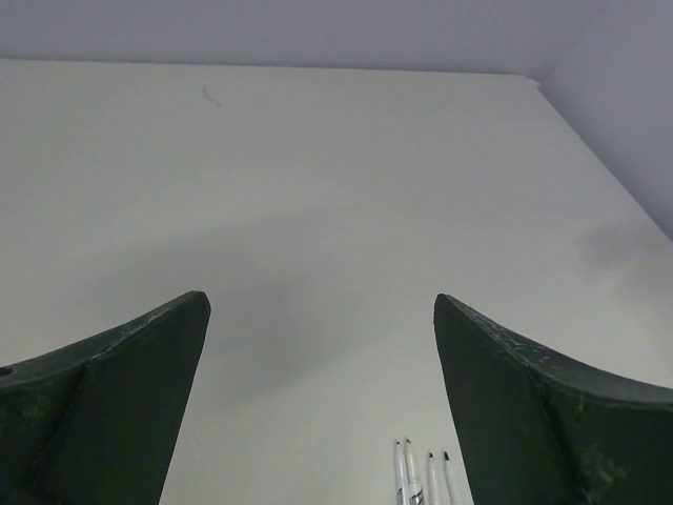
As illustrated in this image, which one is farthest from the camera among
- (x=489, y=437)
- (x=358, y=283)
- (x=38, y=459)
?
(x=358, y=283)

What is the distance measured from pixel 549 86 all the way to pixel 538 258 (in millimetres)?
478

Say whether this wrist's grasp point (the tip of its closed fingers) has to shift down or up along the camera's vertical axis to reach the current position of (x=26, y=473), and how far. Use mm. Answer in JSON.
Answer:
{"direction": "down", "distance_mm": 17}

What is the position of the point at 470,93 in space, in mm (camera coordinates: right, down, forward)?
(221, -265, 669)

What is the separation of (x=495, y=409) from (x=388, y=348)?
0.280 m

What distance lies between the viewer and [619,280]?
0.532 meters

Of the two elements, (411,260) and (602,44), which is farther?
(602,44)

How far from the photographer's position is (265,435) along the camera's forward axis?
29.7cm

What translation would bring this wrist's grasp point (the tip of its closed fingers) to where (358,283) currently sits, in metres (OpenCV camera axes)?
(0.021, 0.008, 0.247)

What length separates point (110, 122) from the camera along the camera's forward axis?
40.5 centimetres

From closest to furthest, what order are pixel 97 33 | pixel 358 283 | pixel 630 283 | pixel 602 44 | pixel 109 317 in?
pixel 109 317 < pixel 358 283 < pixel 97 33 < pixel 630 283 < pixel 602 44

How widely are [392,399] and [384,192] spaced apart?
0.771 feet

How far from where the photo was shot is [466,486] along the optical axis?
322 millimetres

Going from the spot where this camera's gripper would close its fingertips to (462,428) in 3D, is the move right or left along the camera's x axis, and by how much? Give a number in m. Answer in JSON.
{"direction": "right", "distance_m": 0.035}

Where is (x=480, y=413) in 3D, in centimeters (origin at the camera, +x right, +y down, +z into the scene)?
(3.6, 4.0, 10.2)

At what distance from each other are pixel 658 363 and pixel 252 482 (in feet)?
1.551

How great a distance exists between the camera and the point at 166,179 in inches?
15.38

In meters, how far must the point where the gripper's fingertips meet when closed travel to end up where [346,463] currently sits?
0.207

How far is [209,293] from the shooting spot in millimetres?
343

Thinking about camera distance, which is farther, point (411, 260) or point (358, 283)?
point (411, 260)

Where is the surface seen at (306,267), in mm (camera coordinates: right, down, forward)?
(-27, 12, 387)

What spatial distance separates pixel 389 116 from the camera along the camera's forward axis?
56.1 cm

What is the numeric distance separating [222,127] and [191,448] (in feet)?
1.057

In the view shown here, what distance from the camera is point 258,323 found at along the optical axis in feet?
1.123

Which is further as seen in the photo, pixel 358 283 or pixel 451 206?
pixel 451 206

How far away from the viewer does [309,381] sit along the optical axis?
0.329 meters
